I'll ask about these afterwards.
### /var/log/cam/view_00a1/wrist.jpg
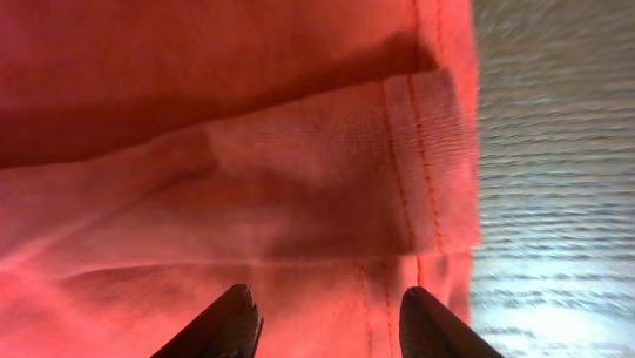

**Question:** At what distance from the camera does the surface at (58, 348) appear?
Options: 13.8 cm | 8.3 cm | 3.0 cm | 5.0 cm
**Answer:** 13.8 cm

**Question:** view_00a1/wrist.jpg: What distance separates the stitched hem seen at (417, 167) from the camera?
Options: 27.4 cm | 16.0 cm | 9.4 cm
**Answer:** 9.4 cm

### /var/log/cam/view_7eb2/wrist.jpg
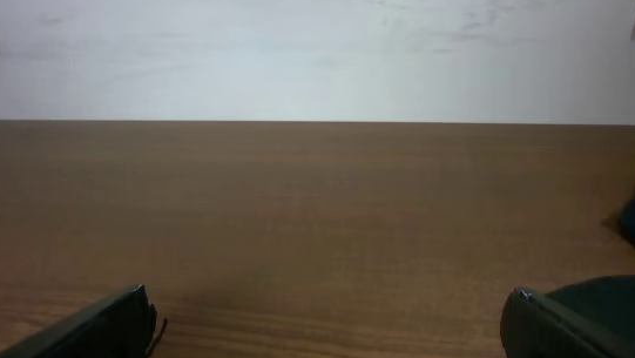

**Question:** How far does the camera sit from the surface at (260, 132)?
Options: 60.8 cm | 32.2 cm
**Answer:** 60.8 cm

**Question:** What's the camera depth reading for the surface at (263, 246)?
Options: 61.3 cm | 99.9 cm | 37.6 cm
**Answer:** 37.6 cm

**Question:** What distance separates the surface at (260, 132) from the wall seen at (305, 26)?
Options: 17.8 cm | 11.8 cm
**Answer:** 17.8 cm

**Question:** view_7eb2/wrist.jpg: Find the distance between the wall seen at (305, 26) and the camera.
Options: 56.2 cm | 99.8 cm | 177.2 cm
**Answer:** 56.2 cm

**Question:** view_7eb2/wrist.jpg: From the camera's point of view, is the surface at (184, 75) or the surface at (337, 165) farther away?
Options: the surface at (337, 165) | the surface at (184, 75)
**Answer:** the surface at (184, 75)

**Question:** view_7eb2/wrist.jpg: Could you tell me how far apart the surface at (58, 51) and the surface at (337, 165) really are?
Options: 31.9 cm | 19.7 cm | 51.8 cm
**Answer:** 51.8 cm

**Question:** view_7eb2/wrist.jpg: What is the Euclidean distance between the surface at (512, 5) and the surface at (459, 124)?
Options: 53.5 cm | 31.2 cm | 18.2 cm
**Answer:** 18.2 cm

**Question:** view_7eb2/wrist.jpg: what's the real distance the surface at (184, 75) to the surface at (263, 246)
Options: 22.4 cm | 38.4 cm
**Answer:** 38.4 cm

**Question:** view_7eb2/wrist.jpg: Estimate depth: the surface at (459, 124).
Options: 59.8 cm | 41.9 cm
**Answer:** 59.8 cm

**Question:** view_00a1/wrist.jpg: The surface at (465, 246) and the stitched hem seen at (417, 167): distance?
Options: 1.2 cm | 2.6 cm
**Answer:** 2.6 cm

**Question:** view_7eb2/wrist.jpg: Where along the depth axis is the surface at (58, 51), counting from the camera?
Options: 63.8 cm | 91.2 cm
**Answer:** 63.8 cm

